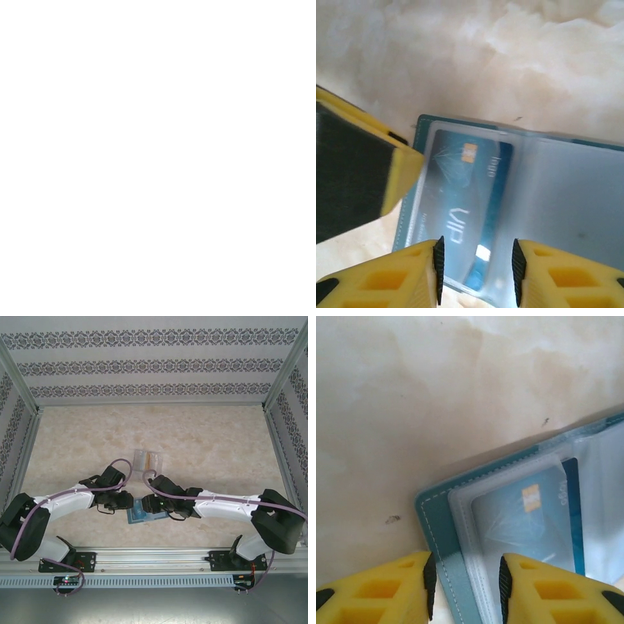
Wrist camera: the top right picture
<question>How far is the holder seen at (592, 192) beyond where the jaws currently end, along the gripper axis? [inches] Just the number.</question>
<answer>1.3</answer>
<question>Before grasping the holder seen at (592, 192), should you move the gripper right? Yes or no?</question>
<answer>yes</answer>
